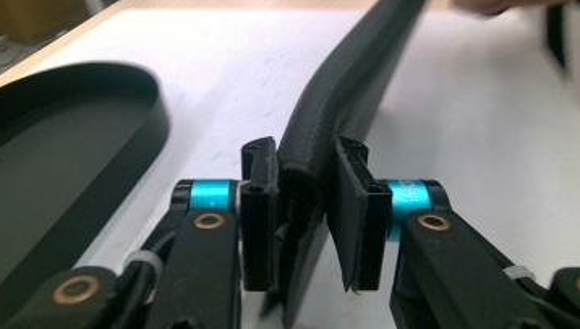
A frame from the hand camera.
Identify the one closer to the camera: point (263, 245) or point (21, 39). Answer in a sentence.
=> Point (263, 245) is closer.
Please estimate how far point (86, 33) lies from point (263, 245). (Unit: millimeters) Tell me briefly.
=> roughly 480 mm
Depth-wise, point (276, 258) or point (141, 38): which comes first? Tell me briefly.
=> Going with point (276, 258).
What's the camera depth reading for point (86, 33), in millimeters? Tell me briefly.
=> 440 mm, roughly.
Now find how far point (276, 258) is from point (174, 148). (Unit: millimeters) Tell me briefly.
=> About 188 mm, straight-line.
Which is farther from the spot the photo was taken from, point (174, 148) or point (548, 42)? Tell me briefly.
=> Looks like point (548, 42).
